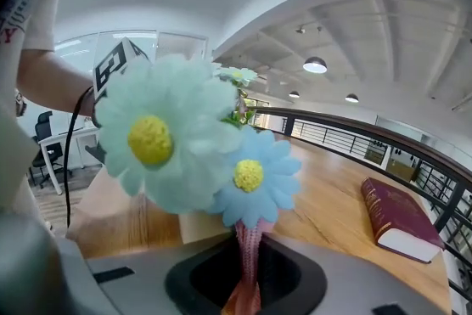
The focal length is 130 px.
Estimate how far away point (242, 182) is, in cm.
8.6
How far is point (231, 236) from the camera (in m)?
0.09
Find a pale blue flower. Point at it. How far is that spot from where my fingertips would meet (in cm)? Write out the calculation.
Where the fingertips would meet: at (243, 231), depth: about 10.7 cm
Pale blue flower: at (272, 195), depth: about 9.2 cm
Ahead = object depth - fingertip depth = 9.2 - 10.7 = -1.5 cm
Right of the fingertips: about 2.2 cm
Down from the fingertips: about -3.5 cm
Distance = sqrt(ahead^2 + right^2 + down^2) = sqrt((-1.5)^2 + 2.2^2 + (-3.5)^2) = 4.4 cm
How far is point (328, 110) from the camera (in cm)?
487.8
